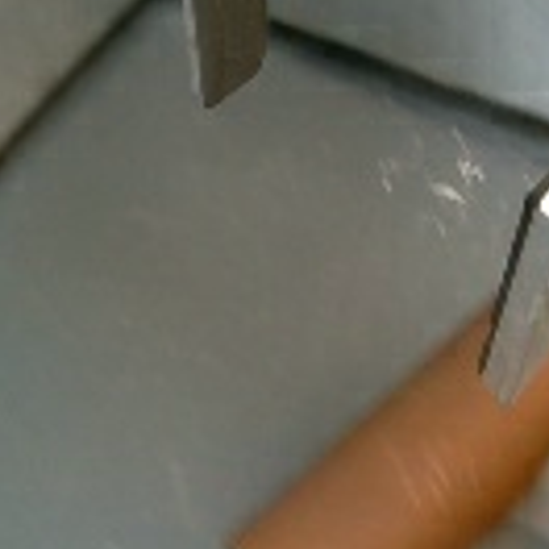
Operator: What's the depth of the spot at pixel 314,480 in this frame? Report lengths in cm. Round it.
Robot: Depth: 16cm.
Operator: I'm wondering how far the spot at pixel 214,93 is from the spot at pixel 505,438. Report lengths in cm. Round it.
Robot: roughly 10cm
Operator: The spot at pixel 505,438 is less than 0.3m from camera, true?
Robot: yes
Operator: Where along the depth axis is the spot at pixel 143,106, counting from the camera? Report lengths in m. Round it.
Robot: It's about 0.31m away.
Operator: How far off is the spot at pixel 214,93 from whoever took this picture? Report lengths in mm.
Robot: Maybe 149mm.
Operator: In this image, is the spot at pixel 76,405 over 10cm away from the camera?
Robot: yes
